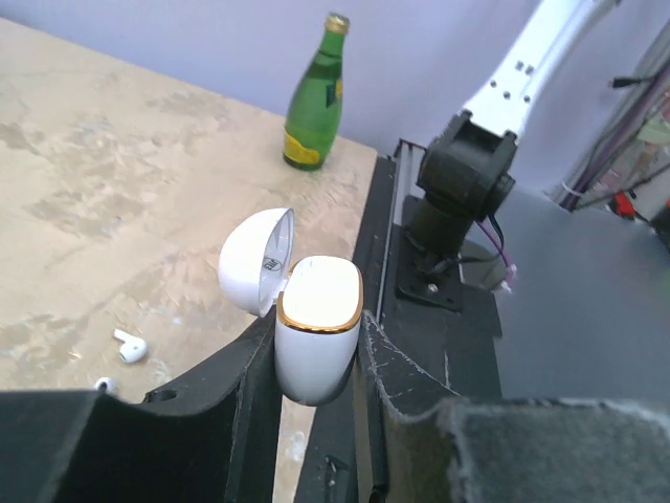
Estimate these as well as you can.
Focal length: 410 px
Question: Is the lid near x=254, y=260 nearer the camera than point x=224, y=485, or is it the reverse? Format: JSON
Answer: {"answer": "point x=224, y=485"}

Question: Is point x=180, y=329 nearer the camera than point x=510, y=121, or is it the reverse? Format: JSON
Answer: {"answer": "point x=180, y=329"}

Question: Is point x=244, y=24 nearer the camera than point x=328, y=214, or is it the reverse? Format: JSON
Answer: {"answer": "point x=328, y=214"}

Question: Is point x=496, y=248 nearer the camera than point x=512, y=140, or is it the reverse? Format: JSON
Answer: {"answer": "point x=512, y=140"}

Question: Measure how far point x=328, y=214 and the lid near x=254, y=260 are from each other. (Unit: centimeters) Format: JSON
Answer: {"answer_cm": 39.2}

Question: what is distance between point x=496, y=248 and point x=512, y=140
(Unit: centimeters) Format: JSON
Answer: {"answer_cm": 18.9}

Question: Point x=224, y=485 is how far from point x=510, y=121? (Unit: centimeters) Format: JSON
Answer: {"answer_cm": 39.1}

